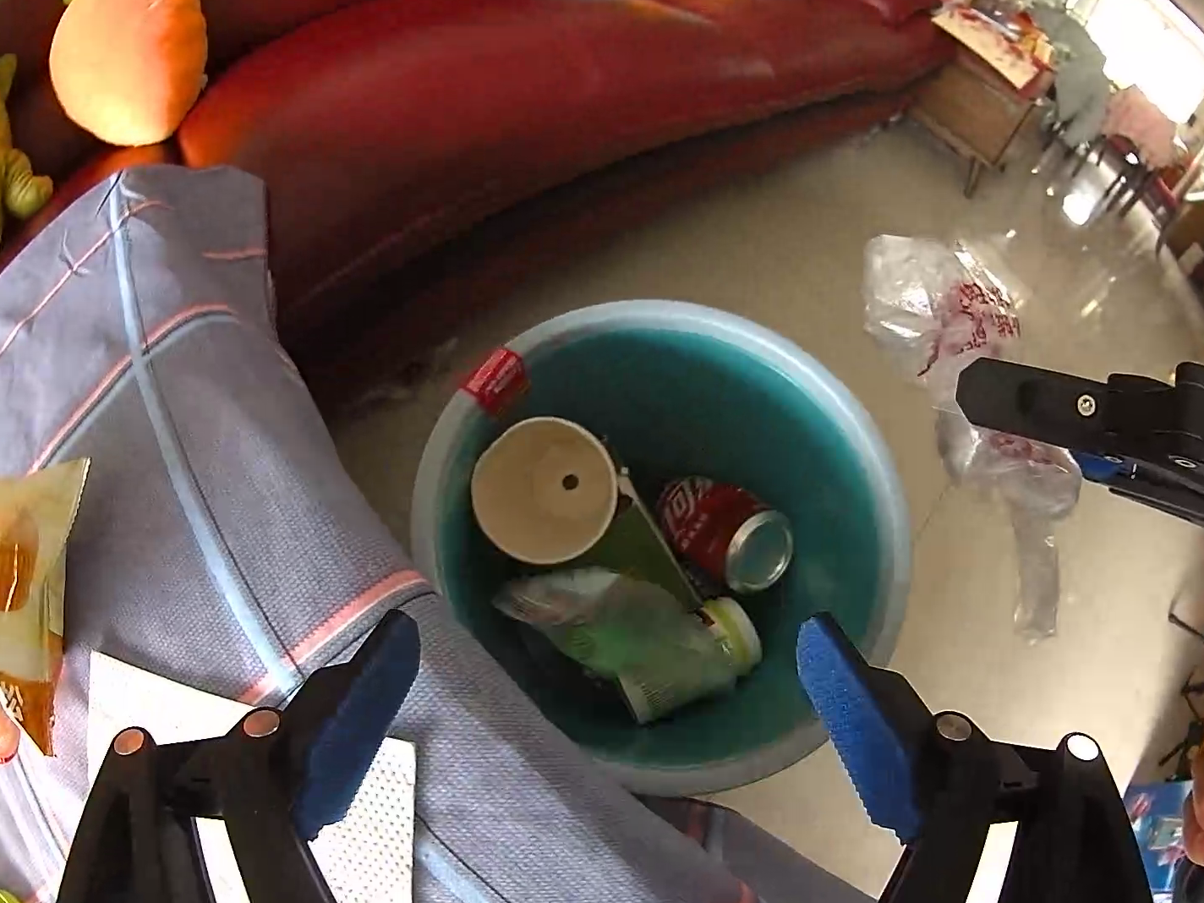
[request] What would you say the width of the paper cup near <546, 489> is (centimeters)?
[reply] In reality, the paper cup near <546, 489> is 7.4 centimeters wide.
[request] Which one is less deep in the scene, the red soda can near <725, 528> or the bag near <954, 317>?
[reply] Between the bag near <954, 317> and the red soda can near <725, 528>, the nearer to the camera turns out to be the bag.
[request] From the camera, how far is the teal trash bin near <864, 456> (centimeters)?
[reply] The teal trash bin near <864, 456> has a depth from the camera of 24.3 centimeters.
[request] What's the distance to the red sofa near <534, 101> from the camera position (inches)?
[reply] The red sofa near <534, 101> is at a depth of 15.4 inches.
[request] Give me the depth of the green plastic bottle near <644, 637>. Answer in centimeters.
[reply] From the viewpoint of this photo, the green plastic bottle near <644, 637> is 27.9 centimeters away.
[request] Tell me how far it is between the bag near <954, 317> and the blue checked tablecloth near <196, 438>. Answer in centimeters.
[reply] The Euclidean distance from the bag near <954, 317> to the blue checked tablecloth near <196, 438> measures 24.7 centimeters.
